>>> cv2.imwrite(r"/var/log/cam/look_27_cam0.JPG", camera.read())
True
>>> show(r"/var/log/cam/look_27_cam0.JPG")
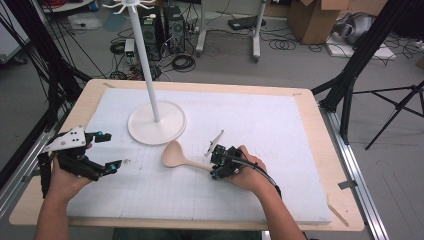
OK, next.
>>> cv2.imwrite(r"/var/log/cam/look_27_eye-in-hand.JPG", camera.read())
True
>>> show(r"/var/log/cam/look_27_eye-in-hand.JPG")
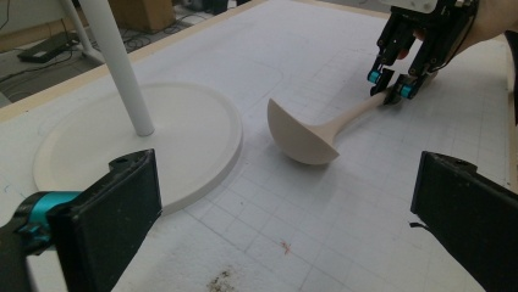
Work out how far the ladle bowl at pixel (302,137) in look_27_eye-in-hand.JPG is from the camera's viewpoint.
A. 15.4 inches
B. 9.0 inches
B
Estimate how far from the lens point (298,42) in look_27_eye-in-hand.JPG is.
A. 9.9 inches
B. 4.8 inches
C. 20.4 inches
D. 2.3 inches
C
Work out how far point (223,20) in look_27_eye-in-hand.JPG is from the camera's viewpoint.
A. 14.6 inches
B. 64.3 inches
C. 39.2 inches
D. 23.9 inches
D
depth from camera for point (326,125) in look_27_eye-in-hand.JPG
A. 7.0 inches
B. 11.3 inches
B
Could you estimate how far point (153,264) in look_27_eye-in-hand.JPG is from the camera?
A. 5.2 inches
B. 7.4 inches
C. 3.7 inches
B
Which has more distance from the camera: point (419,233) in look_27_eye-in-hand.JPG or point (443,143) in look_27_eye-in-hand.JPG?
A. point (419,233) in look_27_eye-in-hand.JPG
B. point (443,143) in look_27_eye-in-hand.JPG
B
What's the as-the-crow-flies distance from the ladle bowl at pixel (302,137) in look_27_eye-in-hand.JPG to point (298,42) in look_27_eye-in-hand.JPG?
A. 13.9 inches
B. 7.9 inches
A
